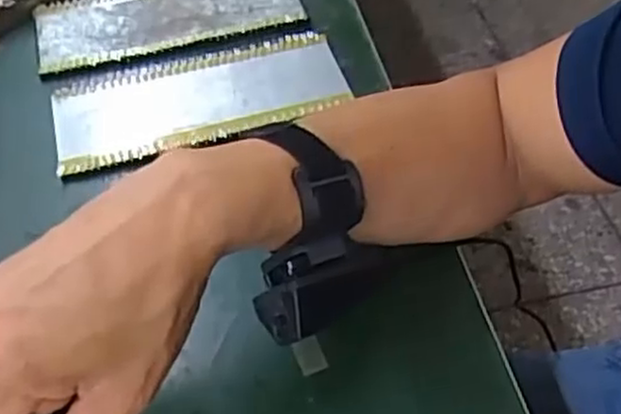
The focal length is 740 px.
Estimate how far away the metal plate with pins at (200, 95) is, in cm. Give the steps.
Opposite edges: (54, 133), (337, 61)
Real size ≈ 20.6 cm
Size in the image = √((337 - 54)² + (133 - 61)²) = 292 px
Depth = focal length · real size / size in the image = 740 · 20.6 / 292 = 52.2 cm
